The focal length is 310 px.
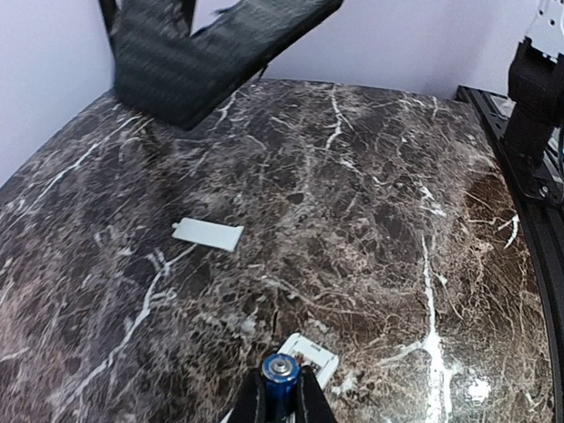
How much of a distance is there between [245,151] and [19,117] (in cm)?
42.6

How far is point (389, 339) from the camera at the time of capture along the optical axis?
0.651 ft

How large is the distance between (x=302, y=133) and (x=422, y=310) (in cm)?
25.3

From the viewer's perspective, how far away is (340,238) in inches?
10.39

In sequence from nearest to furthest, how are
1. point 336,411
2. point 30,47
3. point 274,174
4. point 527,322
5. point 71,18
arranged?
1. point 336,411
2. point 527,322
3. point 274,174
4. point 30,47
5. point 71,18

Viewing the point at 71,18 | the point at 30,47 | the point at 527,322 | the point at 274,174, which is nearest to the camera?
the point at 527,322

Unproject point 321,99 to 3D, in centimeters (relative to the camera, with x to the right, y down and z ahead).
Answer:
(5.9, -16.7, 44.7)

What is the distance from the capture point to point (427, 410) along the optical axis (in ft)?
0.522

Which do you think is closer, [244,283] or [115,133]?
[244,283]

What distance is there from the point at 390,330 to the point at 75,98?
0.668 meters

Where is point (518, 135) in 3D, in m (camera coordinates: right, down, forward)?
(0.300, -0.096, 0.310)

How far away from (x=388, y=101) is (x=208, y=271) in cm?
36.6

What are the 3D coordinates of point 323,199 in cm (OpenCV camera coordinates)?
(3.9, -1.2, 29.7)

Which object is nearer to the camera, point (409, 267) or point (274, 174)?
point (409, 267)

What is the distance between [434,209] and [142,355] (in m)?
0.285

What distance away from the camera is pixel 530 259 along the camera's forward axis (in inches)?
9.04

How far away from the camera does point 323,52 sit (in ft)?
1.719

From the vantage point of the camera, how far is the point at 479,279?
0.224 metres

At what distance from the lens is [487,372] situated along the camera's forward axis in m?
0.169

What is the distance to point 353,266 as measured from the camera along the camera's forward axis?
0.243 metres

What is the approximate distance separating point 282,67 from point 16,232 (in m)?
0.523

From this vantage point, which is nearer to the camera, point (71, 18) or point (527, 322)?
point (527, 322)

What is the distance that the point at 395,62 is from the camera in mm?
508
